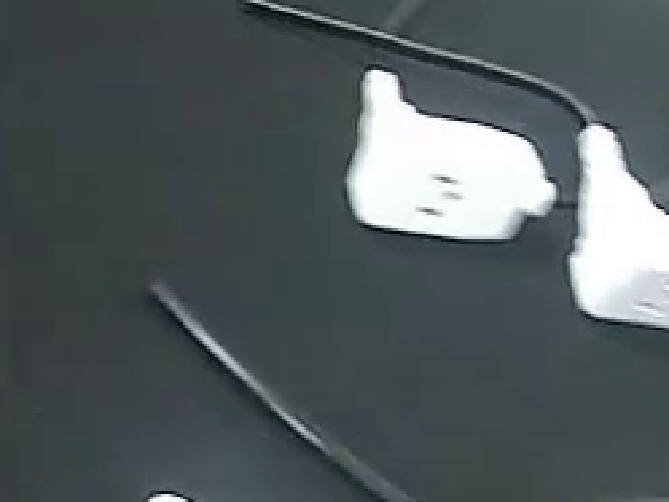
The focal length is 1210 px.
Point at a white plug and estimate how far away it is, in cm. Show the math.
Pixel: (431, 175)
Opposite edges: (357, 145), (545, 178)
Size in the image = sqrt((545 - 357)**2 + (178 - 145)**2) = 191 px
Physical size ~ 6.3 cm
Distance from the camera = focal length * physical size / size in the image = 1210 * 6.3 / 191 = 39.9 cm
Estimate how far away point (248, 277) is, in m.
0.388
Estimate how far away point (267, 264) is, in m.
0.394
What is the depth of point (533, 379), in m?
0.376
